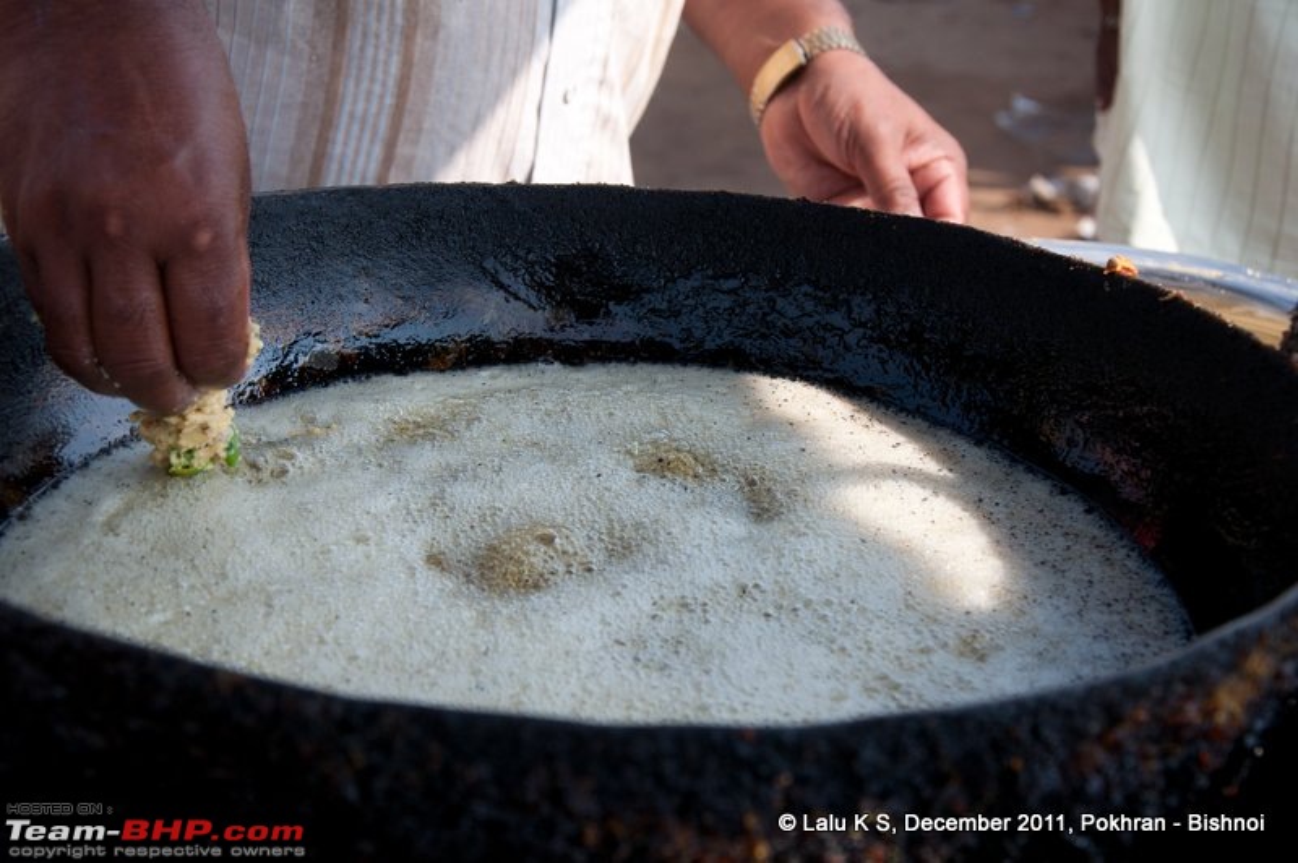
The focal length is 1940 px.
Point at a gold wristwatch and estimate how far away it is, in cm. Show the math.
Position in the image: (794, 64)
Edge pixels: (748, 98), (844, 30)
Apparent size = sqrt((844 - 748)^2 + (98 - 30)^2) = 118 px
True size ≈ 6.3 cm
Depth = focal length * true size / apparent size = 1940 * 6.3 / 118 = 103.6 cm
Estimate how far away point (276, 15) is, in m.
0.94
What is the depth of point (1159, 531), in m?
0.74
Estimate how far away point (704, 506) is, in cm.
75.6
